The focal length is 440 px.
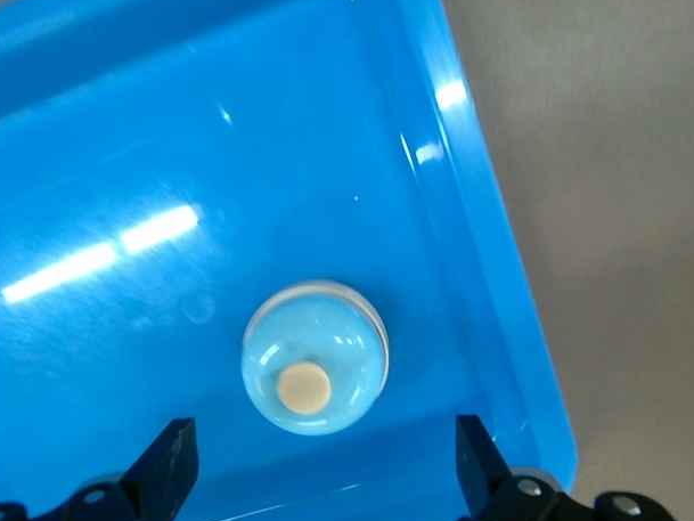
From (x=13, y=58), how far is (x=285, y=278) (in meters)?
0.136

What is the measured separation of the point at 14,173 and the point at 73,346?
0.084m

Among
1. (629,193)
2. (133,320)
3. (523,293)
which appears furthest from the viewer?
(133,320)

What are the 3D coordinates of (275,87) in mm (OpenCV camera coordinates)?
(-31, -74, 188)

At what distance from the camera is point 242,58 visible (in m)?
0.188

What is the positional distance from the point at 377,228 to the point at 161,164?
0.100 m

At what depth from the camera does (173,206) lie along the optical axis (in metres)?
0.200

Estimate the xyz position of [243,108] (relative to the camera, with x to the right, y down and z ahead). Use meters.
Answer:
(-0.045, -0.065, 0.191)

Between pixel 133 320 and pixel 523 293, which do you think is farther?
pixel 133 320

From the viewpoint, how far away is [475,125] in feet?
0.514

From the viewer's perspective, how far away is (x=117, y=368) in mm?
214

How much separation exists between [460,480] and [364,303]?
0.079 metres

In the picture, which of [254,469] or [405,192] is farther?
[254,469]

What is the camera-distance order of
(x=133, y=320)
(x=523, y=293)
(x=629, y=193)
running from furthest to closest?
(x=133, y=320) > (x=629, y=193) > (x=523, y=293)

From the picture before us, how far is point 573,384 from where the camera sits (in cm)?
19.9

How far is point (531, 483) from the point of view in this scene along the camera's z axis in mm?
102

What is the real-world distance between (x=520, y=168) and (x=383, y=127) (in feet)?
0.201

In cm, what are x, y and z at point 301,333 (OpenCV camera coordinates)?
(-1.8, 2.8, 17.0)

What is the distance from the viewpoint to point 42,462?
0.225 metres

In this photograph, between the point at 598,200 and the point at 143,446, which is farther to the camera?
the point at 143,446

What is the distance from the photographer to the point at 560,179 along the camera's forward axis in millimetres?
187

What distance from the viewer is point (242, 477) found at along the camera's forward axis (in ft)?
0.716

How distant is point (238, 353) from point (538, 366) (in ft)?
0.430
